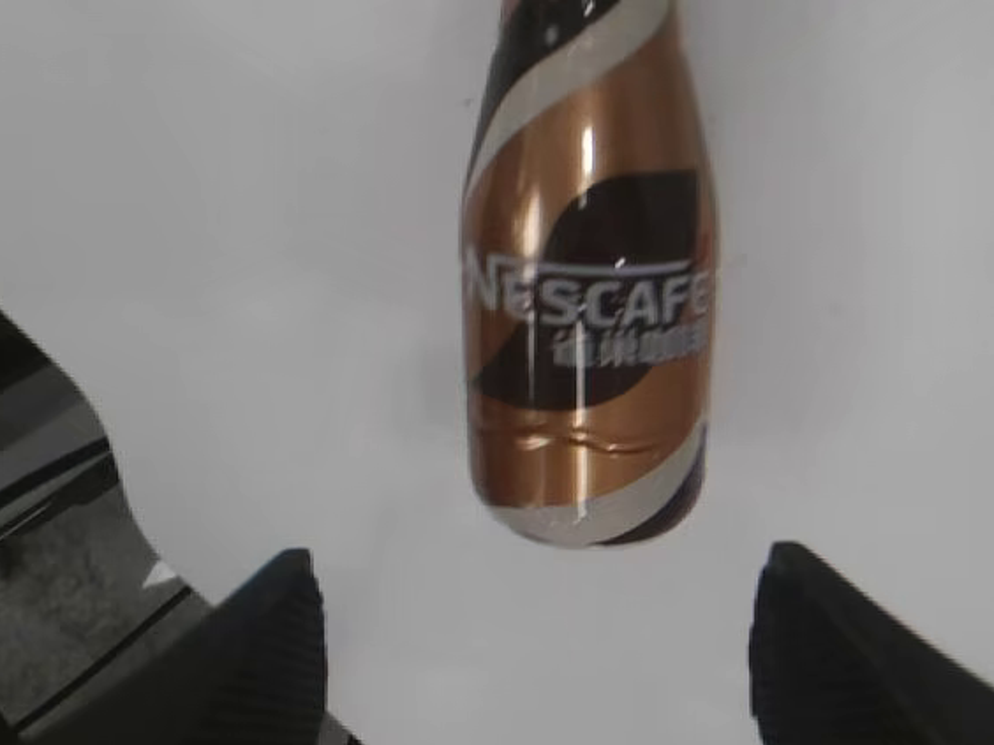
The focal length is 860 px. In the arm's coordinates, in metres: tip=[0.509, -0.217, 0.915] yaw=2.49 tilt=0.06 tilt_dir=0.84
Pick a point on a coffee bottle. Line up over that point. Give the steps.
Coffee bottle: at (587, 282)
Spot straight below the gripper: (530, 367)
Gap right in the image ≈ 0.011 m
Gap up in the image ≈ 0.018 m
Image right, in the arm's axes = (cos(yaw), sin(yaw)) = (cos(2.49), sin(2.49)) = (-0.795, 0.606)
Image up, in the arm's axes = (-sin(yaw), cos(yaw)) = (-0.606, -0.795)
Move = gap right × image right + gap up × image up = 0.011 × (-0.795, 0.606) + 0.018 × (-0.606, -0.795) = (-0.020, -0.008) m
Goal = tip + move = (0.509, -0.217) + (-0.020, -0.008) = (0.489, -0.225) m
Length of the move = √((-0.020)² + (-0.008)²) = 0.022 m
Already lined up (within 0.02 m)? 0.022 ≥ 0.02, so no
